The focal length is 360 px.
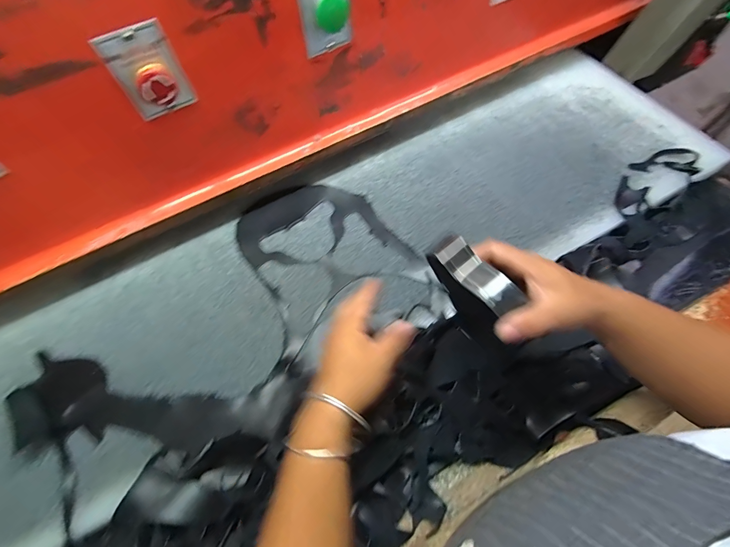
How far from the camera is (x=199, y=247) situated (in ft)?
1.835

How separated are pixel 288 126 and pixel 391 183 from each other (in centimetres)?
19.3

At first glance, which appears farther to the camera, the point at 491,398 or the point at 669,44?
the point at 669,44

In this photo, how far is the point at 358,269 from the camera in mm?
532

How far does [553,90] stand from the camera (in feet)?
2.283

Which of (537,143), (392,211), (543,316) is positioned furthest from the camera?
(537,143)

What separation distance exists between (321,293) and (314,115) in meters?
0.260

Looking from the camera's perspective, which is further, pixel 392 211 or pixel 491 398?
pixel 392 211

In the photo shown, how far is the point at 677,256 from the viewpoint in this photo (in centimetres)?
54.8

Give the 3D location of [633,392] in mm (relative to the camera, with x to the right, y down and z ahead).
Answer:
(327, 145, 432)

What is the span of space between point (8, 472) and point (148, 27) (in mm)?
518

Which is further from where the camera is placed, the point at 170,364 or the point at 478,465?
the point at 170,364

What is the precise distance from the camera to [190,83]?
1.350 ft

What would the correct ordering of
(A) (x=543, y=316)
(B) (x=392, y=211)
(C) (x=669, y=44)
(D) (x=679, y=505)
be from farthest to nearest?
(C) (x=669, y=44) > (B) (x=392, y=211) > (A) (x=543, y=316) > (D) (x=679, y=505)

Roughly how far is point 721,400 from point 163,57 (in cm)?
65.3

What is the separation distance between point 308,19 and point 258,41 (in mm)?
64

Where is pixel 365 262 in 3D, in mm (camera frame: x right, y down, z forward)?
(0, -17, 538)

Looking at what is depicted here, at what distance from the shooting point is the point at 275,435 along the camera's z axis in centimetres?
40.9

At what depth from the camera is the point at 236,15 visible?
38.4 cm

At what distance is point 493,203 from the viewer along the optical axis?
57.6cm

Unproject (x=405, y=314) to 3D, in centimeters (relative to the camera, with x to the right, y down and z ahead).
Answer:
(5.6, 5.7, 49.2)

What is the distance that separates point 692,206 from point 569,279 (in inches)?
17.84

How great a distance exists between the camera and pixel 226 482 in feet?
1.360
